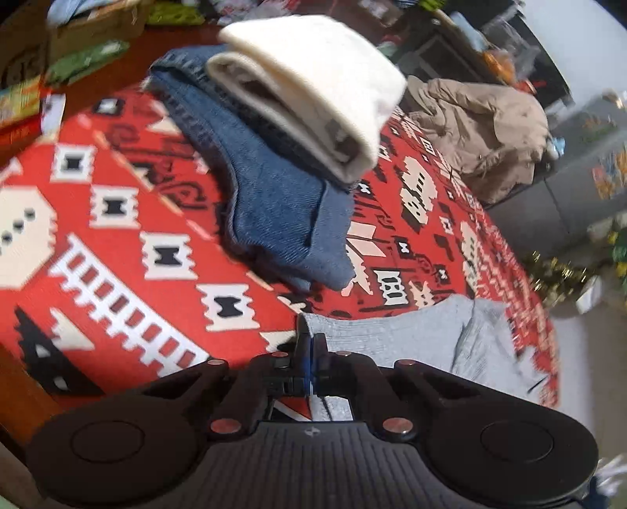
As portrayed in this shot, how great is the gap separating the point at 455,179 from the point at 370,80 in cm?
33.0

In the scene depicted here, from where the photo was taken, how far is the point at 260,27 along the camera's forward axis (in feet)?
0.493

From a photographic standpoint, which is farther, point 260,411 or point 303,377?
point 303,377

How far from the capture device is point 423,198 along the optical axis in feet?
1.129

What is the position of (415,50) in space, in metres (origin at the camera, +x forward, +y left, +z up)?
(1.261, -0.608, 1.312)

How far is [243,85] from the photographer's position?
17.0cm

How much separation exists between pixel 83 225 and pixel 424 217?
0.333 meters

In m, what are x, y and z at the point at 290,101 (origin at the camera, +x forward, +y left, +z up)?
(0.171, 0.015, 0.114)

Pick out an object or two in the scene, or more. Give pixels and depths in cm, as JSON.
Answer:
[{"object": "cream garment", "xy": [313, 90], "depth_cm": 15.9}]

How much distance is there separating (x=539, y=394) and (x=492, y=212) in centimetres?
135.9

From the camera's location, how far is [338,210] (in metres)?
0.202

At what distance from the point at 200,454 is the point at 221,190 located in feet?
0.533

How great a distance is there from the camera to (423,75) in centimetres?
133.7

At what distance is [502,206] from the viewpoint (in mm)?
1376

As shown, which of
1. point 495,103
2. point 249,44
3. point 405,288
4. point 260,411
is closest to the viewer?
point 260,411

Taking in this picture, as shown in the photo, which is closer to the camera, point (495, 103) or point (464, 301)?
point (464, 301)

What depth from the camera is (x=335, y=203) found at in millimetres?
202

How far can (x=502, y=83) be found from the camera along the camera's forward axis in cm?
95.8
